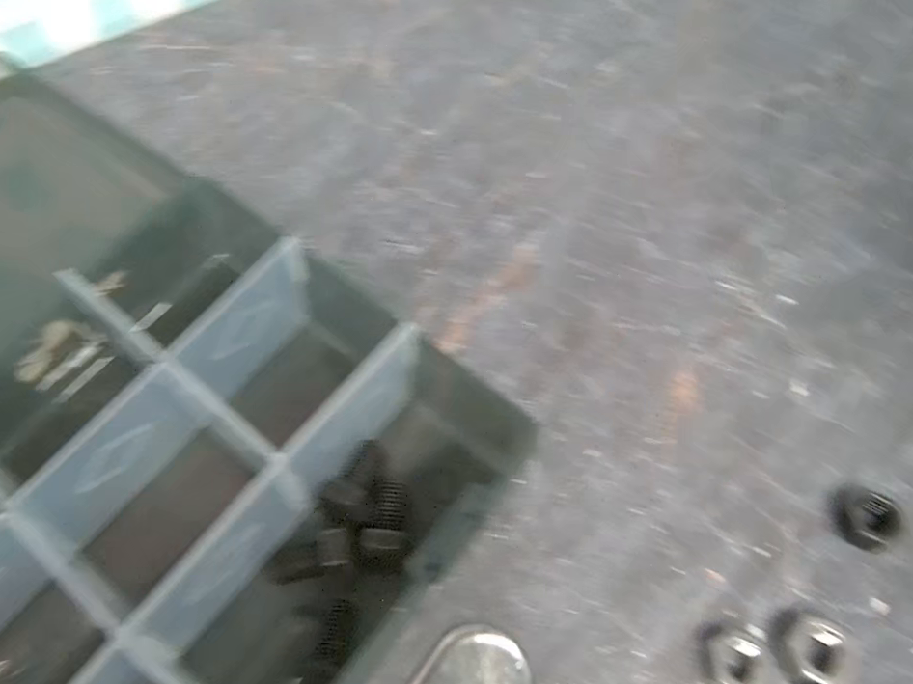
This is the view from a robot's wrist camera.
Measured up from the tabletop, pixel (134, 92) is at 0.00 m.
